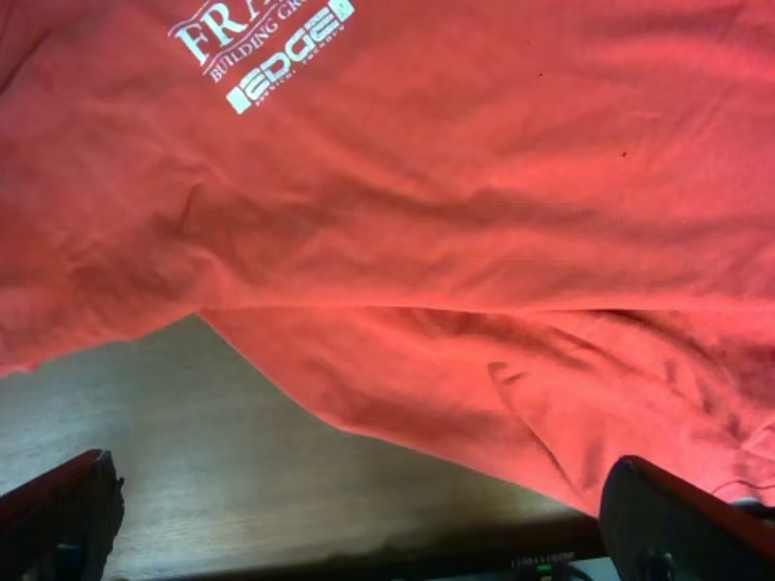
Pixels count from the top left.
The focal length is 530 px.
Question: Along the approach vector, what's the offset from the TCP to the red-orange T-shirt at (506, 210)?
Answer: About 10.0 inches

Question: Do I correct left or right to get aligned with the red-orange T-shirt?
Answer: Right

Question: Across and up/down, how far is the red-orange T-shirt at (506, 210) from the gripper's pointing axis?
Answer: Right by 3.6 inches and down by 0.9 inches

